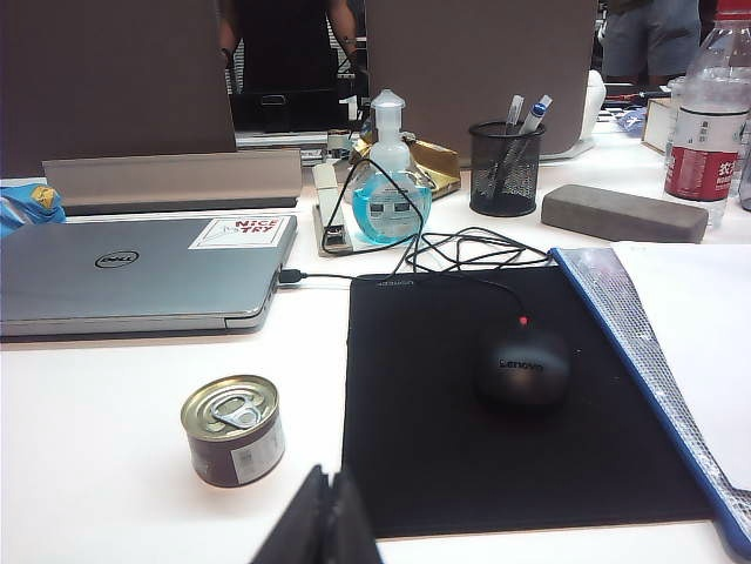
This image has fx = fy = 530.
Question: With the origin at the mouse at column 522, row 367 and x increasing to the left in the image, is the Dell laptop at column 157, row 275's x coordinate negative or positive?
Answer: Positive.

Question: Turn this picture upside down. Is the mouse at column 522, row 367 then on the left or right of the Dell laptop at column 157, row 275?
Answer: Left.

Question: Printing this photo line by line beginning at the top, would the Dell laptop at column 157, row 275 start printing earlier than the mouse at column 522, row 367?
Answer: Yes.

